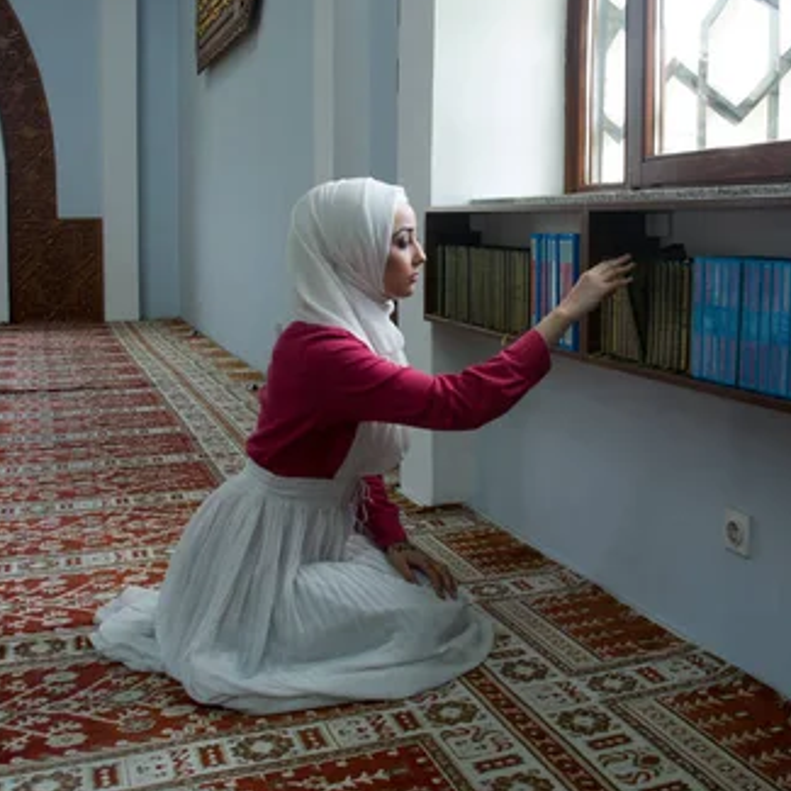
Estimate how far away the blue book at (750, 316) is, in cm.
188.0
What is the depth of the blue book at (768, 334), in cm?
183.9
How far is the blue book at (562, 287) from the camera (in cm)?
240.8
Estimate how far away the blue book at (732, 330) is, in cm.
192.3
